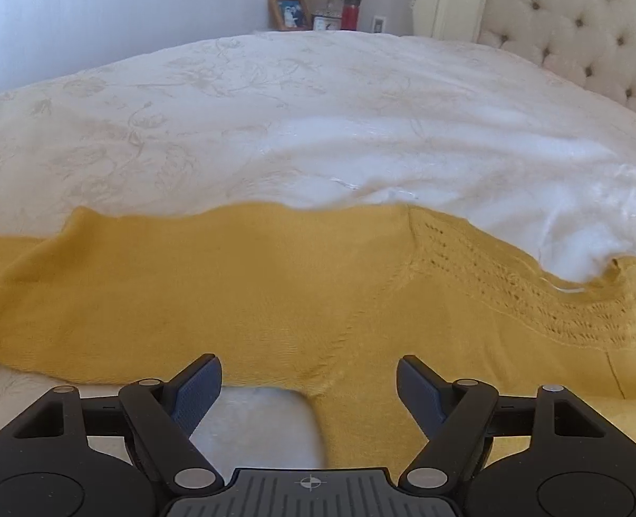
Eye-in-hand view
> If I drew a straight line from the bed at <262, 121> to the yellow sweater at <262, 285>, how long would it be?
8.5 inches
> Estimate how far from the lens the yellow sweater at <262, 285> is.
8.5 inches
> Range to the bed at <262, 121>?
14.5 inches
> The spot at <594, 203> is it farther from camera than the spot at <204, 13>?
No
> How far back from the lens is the spot at <264, 19>?
55.8 inches
> Please identify which of the spot at <156, 464> and the spot at <184, 259> is nearest the camera.
The spot at <156, 464>
> Roughly how far is the spot at <156, 464> from the spot at <264, 19> in the actual scene?
67.6 inches
> Distance of the spot at <513, 354> from the lens?
7.8 inches
